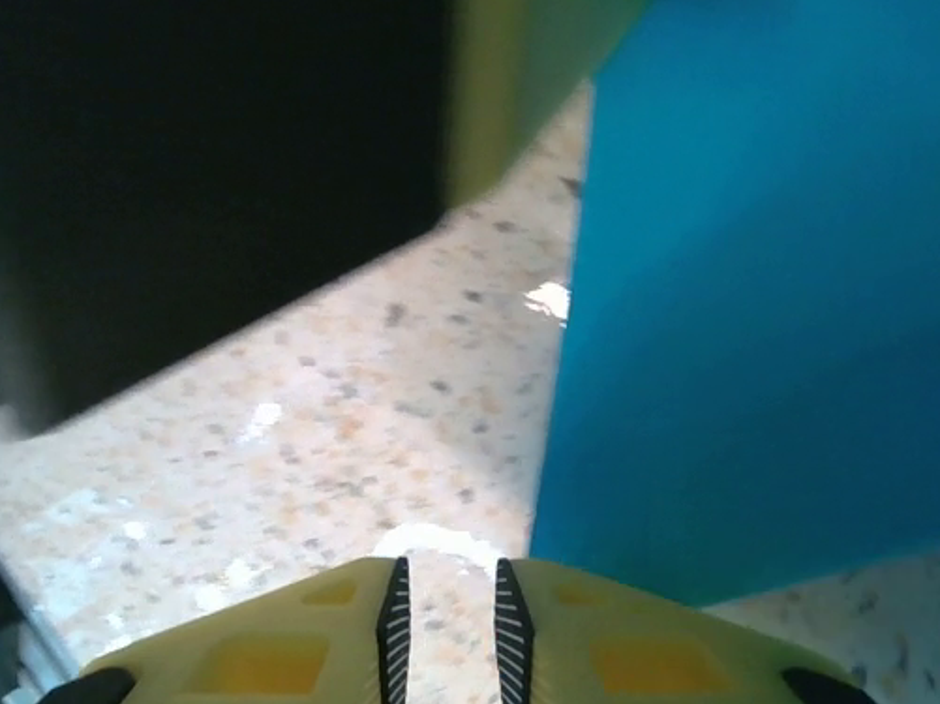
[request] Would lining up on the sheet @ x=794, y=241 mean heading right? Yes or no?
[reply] Yes
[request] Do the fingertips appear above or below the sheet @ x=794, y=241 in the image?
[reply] Below
